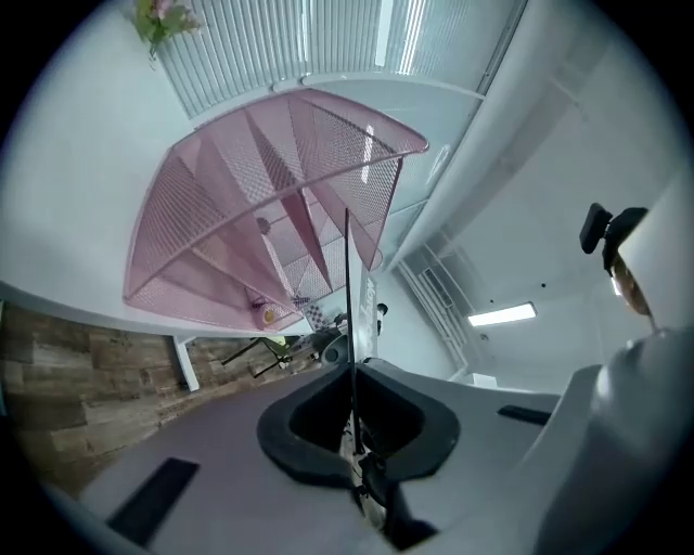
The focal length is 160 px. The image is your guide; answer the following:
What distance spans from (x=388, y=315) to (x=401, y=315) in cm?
31.3

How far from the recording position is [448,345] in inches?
124.38

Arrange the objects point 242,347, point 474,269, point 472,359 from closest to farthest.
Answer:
point 242,347 → point 474,269 → point 472,359

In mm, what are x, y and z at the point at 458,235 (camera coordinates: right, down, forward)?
(1924, -801, 2565)

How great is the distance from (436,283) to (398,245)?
1.292 metres

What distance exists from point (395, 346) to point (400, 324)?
49.5 centimetres

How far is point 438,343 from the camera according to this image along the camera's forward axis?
342.4 centimetres

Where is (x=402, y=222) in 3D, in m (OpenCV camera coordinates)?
(0.621, -0.686, 1.832)

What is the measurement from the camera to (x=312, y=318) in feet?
8.509

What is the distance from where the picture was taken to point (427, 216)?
6.614ft

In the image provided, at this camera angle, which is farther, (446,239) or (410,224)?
(446,239)

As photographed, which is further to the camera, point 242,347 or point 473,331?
point 473,331

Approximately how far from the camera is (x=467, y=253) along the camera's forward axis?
253.4 cm

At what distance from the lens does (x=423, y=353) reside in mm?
3317

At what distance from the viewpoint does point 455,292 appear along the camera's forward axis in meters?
3.130

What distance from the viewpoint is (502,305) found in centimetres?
222.8

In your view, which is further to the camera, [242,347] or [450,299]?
[450,299]

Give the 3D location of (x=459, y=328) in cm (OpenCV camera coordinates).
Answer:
(234.6, 105.0, 307.9)

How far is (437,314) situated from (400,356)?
46.72 inches

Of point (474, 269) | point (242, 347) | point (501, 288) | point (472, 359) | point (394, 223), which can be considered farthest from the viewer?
point (472, 359)

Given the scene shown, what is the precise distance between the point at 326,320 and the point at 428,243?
2679mm

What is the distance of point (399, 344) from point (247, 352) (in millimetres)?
2958

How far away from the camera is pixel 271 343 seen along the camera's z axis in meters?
1.200
